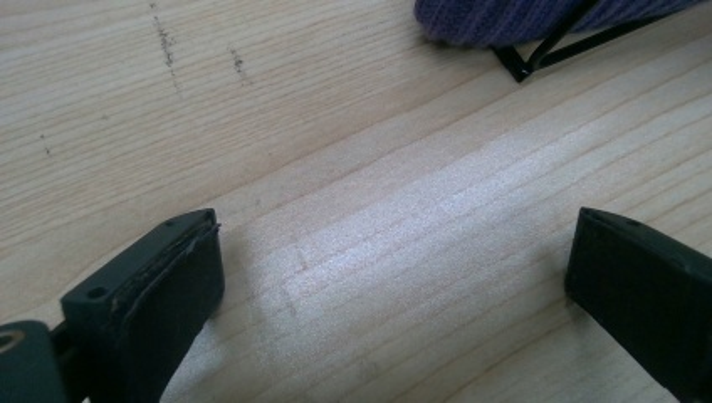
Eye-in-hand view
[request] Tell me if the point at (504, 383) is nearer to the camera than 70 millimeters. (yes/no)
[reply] no
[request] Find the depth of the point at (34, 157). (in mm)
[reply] 116 millimeters
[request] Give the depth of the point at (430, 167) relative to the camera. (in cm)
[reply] 11.3 centimeters
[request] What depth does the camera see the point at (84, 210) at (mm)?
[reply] 111 millimeters
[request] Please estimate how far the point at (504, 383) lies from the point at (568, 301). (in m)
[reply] 0.029 meters
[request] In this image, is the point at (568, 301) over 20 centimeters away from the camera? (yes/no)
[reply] no
